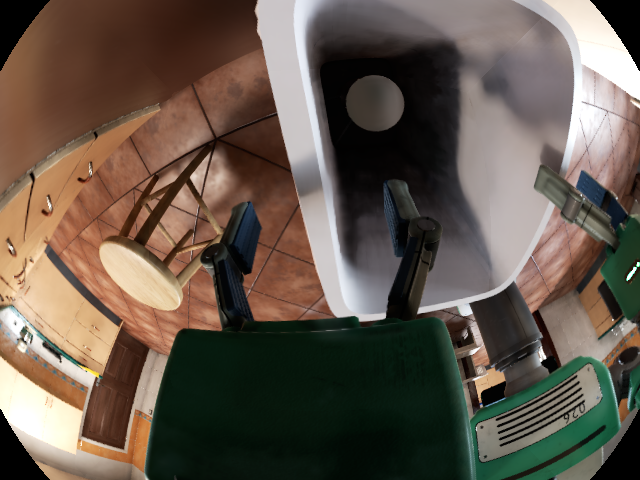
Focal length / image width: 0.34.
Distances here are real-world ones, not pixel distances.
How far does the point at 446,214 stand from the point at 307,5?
1.234 ft

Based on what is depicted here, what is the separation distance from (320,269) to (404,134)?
0.553 m

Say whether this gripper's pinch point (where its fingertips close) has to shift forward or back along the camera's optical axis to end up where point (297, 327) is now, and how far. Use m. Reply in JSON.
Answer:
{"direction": "back", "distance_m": 0.075}

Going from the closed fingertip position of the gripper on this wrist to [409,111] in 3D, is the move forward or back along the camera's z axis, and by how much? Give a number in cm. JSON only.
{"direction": "forward", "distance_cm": 34.4}

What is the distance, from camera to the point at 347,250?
0.316 m

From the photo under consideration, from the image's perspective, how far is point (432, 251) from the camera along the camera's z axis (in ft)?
0.274

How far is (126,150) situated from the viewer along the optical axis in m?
0.610

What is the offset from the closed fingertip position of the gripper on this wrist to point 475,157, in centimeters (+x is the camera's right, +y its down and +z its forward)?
(23.8, -11.0, 13.0)

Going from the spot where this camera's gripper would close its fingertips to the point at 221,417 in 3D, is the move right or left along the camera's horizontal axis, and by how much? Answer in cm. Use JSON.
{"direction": "left", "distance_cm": 1.9}

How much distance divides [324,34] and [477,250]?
367 millimetres

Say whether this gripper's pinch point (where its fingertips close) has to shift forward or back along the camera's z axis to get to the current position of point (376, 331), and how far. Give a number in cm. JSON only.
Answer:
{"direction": "back", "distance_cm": 8.4}

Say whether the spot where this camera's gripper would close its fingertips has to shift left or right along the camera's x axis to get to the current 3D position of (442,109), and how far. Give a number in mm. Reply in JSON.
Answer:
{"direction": "right", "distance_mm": 230}

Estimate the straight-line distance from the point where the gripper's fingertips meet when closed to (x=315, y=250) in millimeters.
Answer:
56

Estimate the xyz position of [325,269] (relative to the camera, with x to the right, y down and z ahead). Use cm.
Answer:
(0.5, 2.6, 19.2)

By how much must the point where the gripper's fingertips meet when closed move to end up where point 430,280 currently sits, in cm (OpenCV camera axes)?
(15.0, 7.0, 13.8)

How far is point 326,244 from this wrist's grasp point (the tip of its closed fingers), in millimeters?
50

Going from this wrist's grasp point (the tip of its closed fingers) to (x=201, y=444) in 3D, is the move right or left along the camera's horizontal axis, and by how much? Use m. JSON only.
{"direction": "left", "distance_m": 0.023}

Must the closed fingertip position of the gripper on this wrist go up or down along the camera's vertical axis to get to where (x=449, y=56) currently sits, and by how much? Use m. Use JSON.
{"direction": "up", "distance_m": 0.278}

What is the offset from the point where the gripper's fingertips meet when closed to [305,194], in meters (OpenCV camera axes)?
(-0.008, -0.014, 0.016)

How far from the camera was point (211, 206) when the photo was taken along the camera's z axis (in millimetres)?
815
